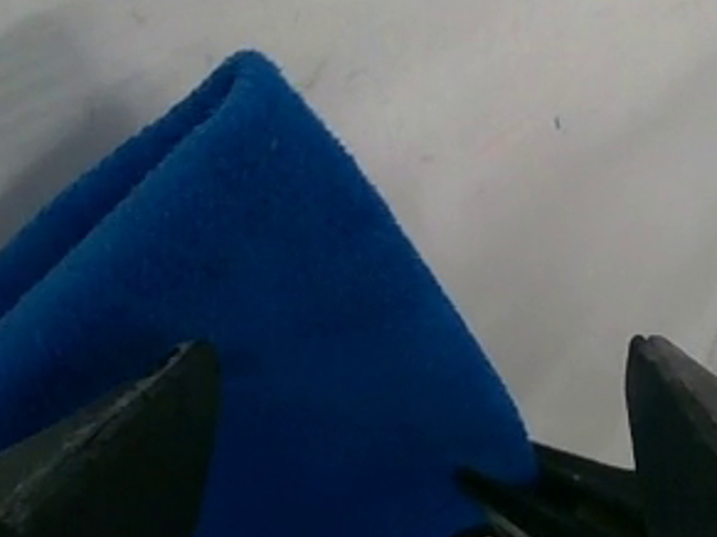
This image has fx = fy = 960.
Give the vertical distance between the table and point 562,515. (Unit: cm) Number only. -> 6.7
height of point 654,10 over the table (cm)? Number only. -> 0.0
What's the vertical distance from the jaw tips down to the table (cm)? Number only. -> 8.1
